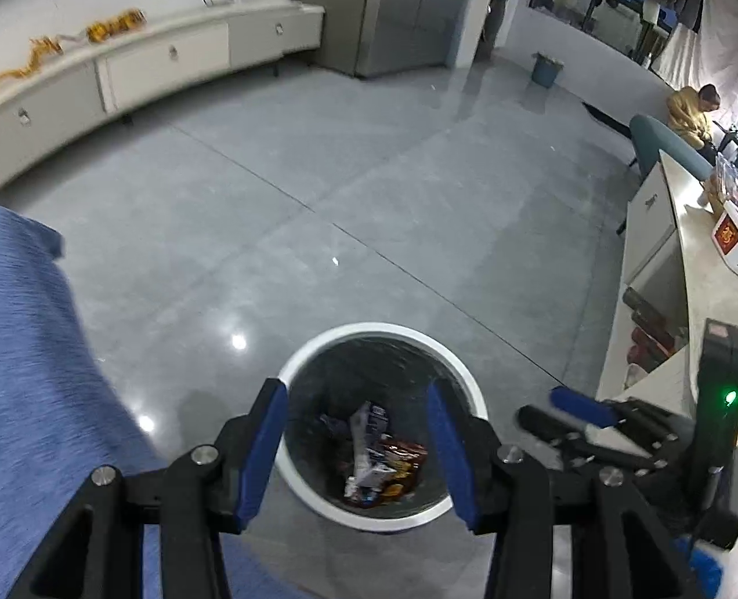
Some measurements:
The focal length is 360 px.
Compared with the spot at pixel [489, 7], is the grey tiled floor at pixel [362, 181] farther from the camera? Reply YES or NO. NO
Which is nearer to the camera, would you say: the trash bin at pixel [304, 360] or the spot at pixel [346, 18]? the trash bin at pixel [304, 360]
how far behind the spot at pixel [246, 514], depth-wise, is the spot at pixel [431, 302] in centimetres? ~73.6 cm
hey which is further back, the spot at pixel [505, 334] or the spot at pixel [485, 222] the spot at pixel [485, 222]
What's the range from the camera to the spot at pixel [190, 320] in centimetres? ~68.6 cm
Length of the straight line joining the trash bin at pixel [304, 360] and the grey tiled floor at pixel [362, 181] in centimetres? ~77.9 cm
What's the as-the-crow-flies distance from the spot at pixel [505, 334] to the spot at pixel [485, 222] in centimetres? ~39.5 cm
How much distance lies between the spot at pixel [489, 7] and the spot at pixel [246, 514], point to point in centimetres? ~327.8 cm
